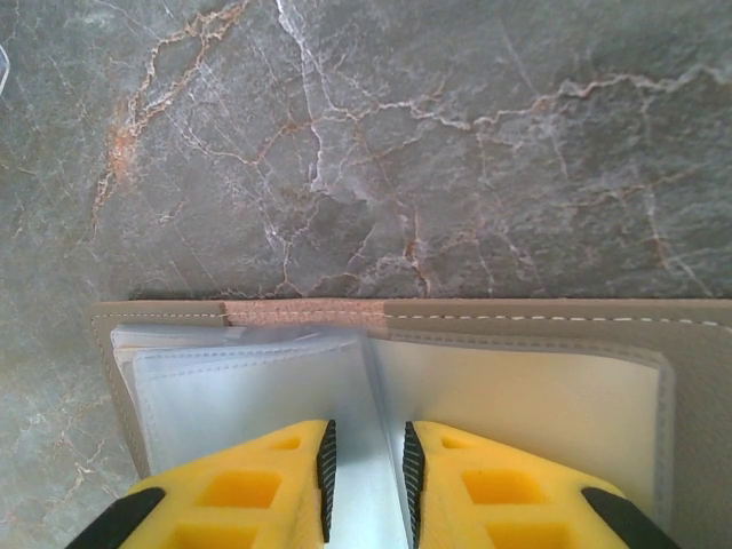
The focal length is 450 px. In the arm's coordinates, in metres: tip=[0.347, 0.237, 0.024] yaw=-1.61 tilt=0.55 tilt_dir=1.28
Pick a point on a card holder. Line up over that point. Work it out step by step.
Card holder: at (549, 390)
Going straight down, the gripper lands at: (374, 436)
Gap right in the picture ~ 0.032 m
Gap up in the picture ~ 0.020 m
Picture right, in the arm's axes = (cos(yaw), sin(yaw)) = (cos(-1.61), sin(-1.61)) = (-0.039, -0.999)
Picture up, in the arm's axes = (-sin(yaw), cos(yaw)) = (0.999, -0.039)
Move = gap right * picture right + gap up * picture up = 0.032 * (-0.039, -0.999) + 0.020 * (0.999, -0.039) = (0.019, -0.033) m
Goal = tip + move = (0.347, 0.237) + (0.019, -0.033) = (0.366, 0.204) m
Distance to move = sqrt(0.019**2 + (-0.033)**2) = 0.038 m
Lined up before the move (within 0.02 m)? 0.038 >= 0.02, so no
